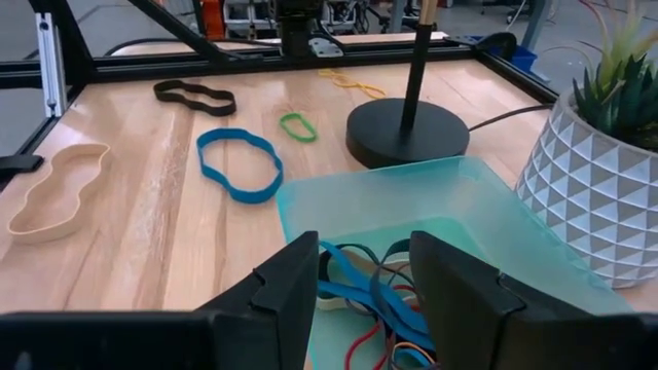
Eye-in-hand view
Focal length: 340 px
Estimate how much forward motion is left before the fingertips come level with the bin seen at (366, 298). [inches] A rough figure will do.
Approx. 4 inches.
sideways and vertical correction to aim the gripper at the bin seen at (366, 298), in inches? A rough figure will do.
Right: 1 inch, down: 4 inches.
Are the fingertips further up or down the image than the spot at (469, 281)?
The fingertips are further up in the image.
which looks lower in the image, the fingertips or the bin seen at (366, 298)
In the image, the bin seen at (366, 298) appears lower than the fingertips.
